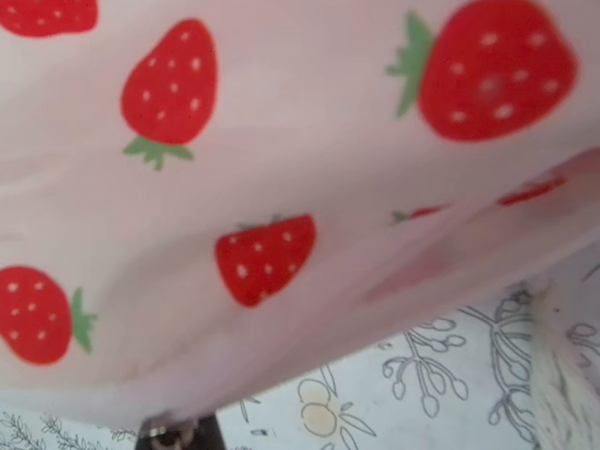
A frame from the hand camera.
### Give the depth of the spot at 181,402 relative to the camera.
The spot at 181,402 sits 9.3 centimeters from the camera.

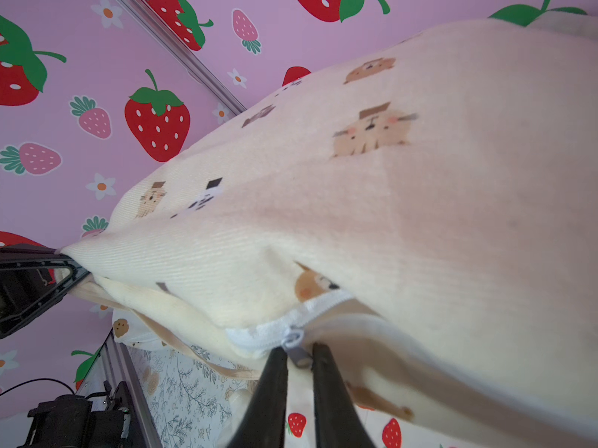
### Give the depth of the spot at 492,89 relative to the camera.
The spot at 492,89 sits 9.3 centimeters from the camera.

